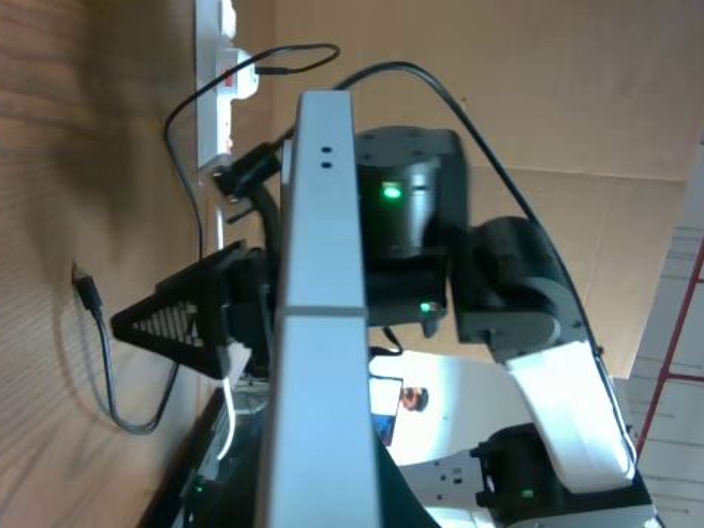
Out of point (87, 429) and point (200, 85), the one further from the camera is point (200, 85).
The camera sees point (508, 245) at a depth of 30 cm.
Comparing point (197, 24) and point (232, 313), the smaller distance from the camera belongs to point (232, 313).
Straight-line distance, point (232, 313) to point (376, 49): 75 cm.
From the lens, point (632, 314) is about 99 cm away.
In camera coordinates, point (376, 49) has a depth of 89 cm.
